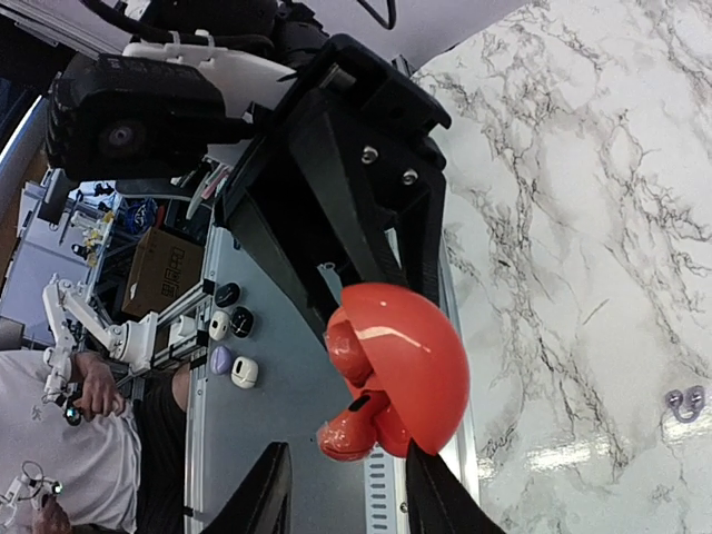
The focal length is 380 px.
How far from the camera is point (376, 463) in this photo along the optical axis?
347 millimetres

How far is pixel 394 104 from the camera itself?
0.448 ft

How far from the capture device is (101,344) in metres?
0.835

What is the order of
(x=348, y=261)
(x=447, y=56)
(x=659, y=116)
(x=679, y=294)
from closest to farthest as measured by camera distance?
(x=348, y=261) < (x=679, y=294) < (x=659, y=116) < (x=447, y=56)

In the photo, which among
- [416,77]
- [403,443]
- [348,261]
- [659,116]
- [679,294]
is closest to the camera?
[403,443]

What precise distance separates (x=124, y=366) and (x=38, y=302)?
2.401m

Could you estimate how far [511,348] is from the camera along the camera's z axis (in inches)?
11.63

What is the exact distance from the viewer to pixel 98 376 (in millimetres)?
722

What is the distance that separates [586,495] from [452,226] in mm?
281

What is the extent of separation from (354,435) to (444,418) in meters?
0.029

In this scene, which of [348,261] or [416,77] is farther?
[416,77]

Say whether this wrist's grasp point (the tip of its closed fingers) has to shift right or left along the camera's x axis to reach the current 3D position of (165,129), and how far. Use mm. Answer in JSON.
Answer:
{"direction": "left", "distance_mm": 55}

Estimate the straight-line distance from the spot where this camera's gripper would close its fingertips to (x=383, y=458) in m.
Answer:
0.289

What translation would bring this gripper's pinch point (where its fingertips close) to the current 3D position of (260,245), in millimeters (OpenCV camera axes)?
(-32, -59, 44)

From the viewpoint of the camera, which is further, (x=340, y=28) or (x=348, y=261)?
(x=340, y=28)

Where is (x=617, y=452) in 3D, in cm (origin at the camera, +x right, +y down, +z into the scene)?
(19.3, 13.3, 20.3)

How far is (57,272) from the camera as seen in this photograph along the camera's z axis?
8.556 ft

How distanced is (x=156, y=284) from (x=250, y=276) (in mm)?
2060

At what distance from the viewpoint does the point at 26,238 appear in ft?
8.097

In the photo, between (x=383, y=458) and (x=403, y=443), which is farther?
(x=383, y=458)

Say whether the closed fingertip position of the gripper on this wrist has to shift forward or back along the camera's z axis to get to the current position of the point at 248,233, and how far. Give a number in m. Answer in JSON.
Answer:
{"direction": "forward", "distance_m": 0.048}

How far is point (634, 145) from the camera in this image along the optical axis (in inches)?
10.29

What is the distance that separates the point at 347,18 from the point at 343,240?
20.68 inches

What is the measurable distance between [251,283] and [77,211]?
2930 mm

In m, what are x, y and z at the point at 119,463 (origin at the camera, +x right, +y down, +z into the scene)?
(-0.561, 0.490, 0.747)

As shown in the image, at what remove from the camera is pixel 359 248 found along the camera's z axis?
0.357 feet

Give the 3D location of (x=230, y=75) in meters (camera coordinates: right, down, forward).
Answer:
(-0.042, -0.069, 0.125)
